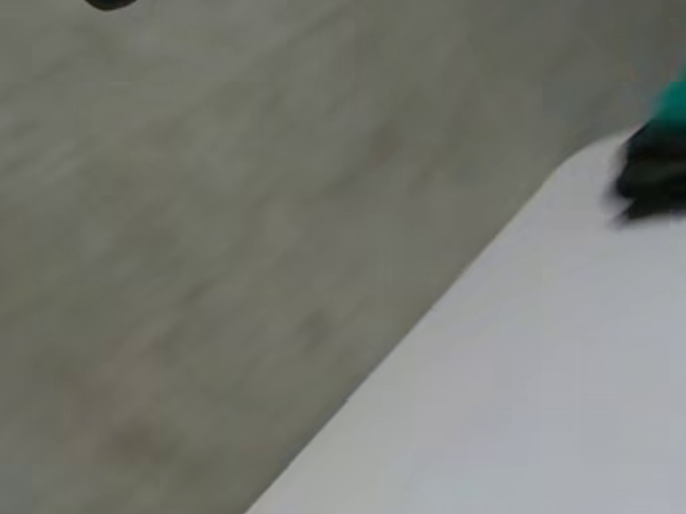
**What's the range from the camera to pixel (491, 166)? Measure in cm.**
88.5 centimeters.

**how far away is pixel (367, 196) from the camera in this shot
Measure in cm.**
About 78.5 centimeters.

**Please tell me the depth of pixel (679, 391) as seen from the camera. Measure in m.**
0.446 meters from the camera.

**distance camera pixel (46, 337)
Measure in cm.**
It's 61.2 centimeters away.

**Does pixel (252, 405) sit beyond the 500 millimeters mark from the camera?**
yes

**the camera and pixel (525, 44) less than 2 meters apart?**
yes

